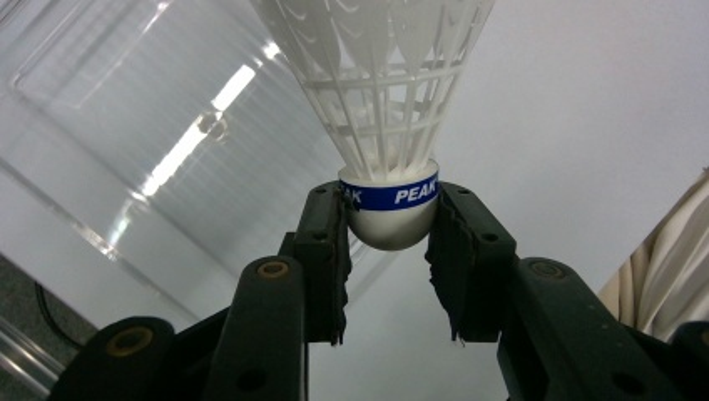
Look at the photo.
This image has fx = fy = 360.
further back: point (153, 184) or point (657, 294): point (657, 294)
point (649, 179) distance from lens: 11.4 inches
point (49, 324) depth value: 37.4 inches
